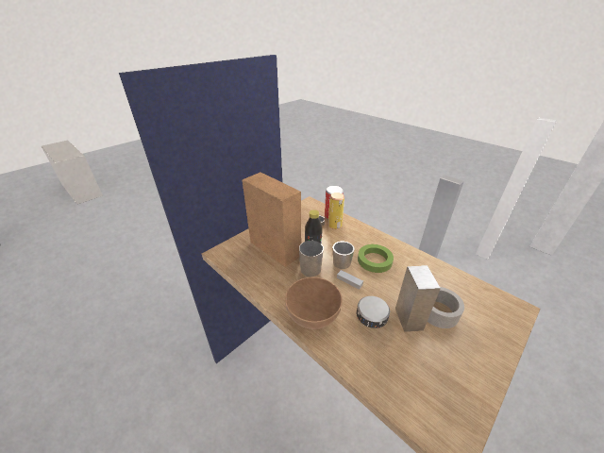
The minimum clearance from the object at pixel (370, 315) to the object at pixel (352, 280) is 5.3cm.
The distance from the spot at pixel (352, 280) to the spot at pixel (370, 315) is 14.3cm.
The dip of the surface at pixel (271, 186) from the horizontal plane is 0 deg.
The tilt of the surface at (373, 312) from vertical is 90 deg.
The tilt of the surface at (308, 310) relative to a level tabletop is 1 deg.
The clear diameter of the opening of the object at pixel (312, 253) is 7.2cm.
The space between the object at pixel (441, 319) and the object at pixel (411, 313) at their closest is 1.4cm.
